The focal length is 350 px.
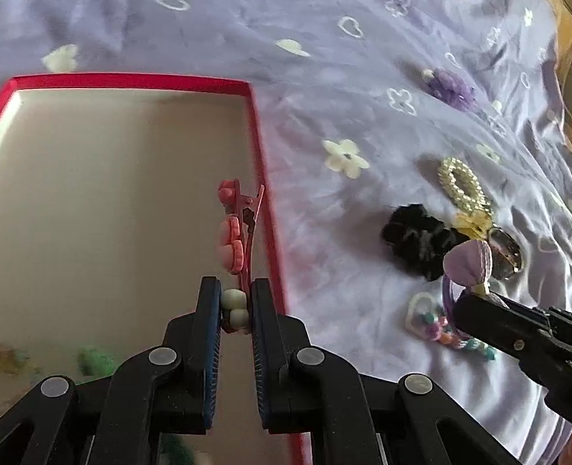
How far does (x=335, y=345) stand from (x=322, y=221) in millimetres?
92

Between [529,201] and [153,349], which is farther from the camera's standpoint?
[529,201]

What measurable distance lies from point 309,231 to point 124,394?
195 mm

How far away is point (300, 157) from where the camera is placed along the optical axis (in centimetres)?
28.5

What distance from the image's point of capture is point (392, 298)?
0.795ft

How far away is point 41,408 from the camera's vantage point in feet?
0.179

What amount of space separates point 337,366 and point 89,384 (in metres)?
0.059

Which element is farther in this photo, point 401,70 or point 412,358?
point 401,70

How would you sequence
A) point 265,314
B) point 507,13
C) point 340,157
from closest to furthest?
1. point 265,314
2. point 340,157
3. point 507,13

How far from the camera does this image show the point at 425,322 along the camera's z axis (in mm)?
238

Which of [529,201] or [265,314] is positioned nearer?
[265,314]

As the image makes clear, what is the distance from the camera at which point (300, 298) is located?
0.218 meters

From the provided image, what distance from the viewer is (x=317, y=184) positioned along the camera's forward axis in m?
0.276

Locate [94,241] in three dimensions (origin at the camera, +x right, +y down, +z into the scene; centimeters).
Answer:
(-11.7, 0.8, 19.4)

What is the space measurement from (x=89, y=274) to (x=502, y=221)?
39.8 centimetres

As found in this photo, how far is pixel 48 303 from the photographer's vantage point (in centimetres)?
16.5

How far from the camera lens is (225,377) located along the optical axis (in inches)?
6.93

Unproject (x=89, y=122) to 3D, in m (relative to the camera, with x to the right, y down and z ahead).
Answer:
(-0.153, -0.086, 0.237)

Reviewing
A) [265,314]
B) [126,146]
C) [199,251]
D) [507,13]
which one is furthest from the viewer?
[507,13]

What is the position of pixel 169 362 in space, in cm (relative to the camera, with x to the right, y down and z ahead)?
(-2.6, 3.1, 7.6)

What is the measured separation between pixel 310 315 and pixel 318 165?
0.425 ft

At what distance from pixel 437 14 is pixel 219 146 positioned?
1.657ft

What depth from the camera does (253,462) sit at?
15.4 centimetres
